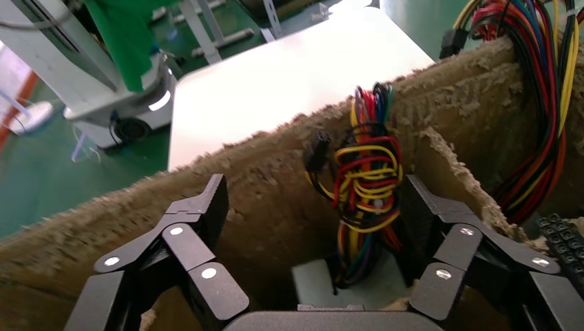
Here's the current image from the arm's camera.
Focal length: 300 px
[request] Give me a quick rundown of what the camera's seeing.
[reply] A black two-jaw gripper is reaching over a worn, rough-edged brown container with dividers. A bundle of multicoloured cables sits between the jaws, above a grey metallic object, and more cables hang in the compartment to the right. Behind it there's a white tabletop and a green floor with some equipment on it.
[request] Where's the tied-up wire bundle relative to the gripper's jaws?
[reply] Between the two jaws
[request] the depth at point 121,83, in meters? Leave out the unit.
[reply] 1.712
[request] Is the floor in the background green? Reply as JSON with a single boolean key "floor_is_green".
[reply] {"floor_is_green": true}
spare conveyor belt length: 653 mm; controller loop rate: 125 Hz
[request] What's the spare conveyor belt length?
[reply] 653 mm
